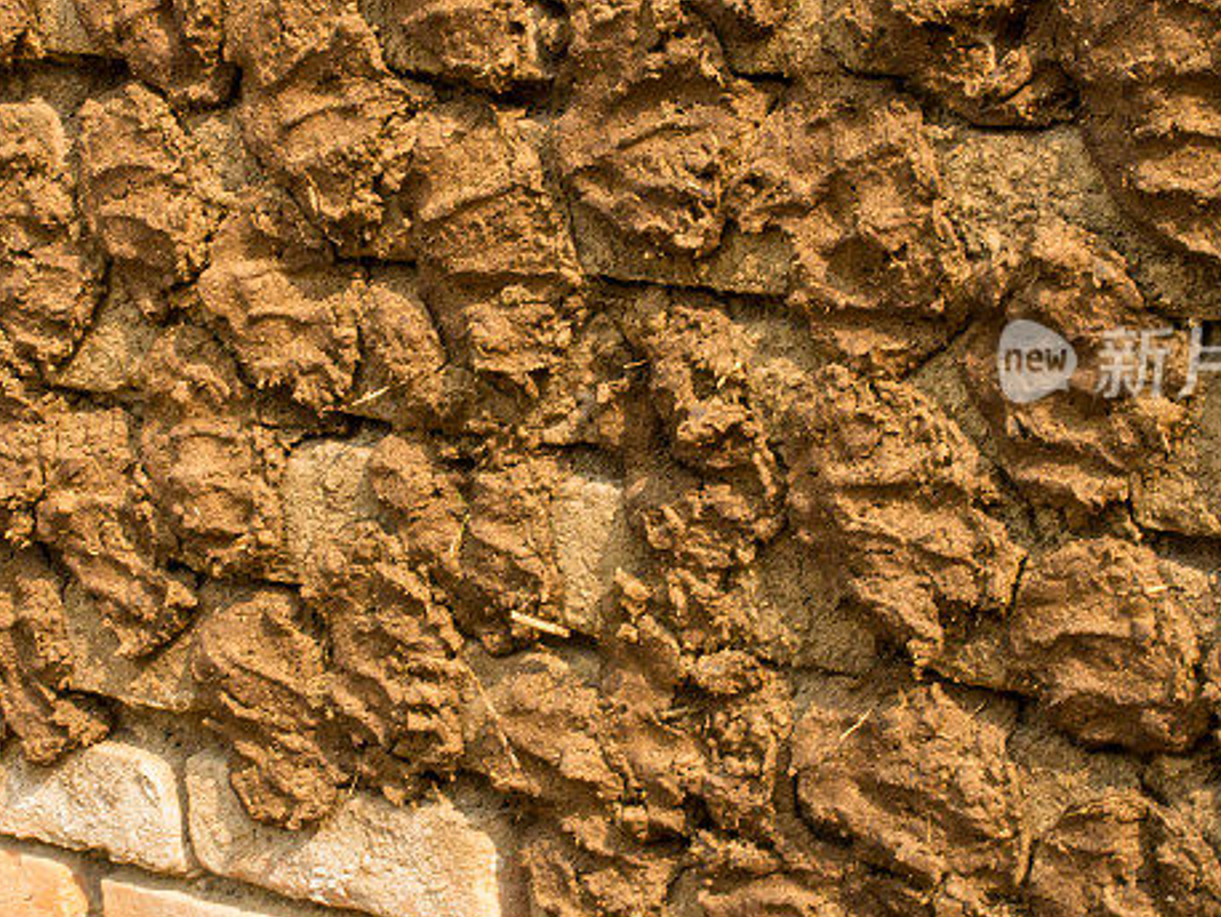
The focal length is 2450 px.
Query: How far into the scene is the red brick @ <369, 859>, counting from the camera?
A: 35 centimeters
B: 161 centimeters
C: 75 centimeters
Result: B
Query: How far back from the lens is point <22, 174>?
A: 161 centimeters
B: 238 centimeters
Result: A
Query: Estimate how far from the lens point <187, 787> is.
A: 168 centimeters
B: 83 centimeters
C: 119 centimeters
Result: A
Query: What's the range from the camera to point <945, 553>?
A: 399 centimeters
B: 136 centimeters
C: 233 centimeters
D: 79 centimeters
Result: B
